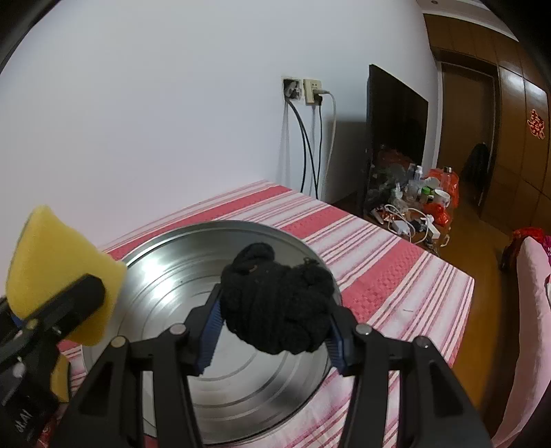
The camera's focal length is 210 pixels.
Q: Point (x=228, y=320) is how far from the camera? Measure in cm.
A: 9.2 centimeters
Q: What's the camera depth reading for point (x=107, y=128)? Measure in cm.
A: 28.9 centimeters
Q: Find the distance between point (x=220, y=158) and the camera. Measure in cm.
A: 49.8 centimeters
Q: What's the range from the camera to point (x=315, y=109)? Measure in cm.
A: 61.8 centimeters
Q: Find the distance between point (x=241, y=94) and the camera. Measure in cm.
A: 45.1 centimeters
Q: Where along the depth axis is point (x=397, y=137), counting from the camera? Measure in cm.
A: 68.4 centimeters
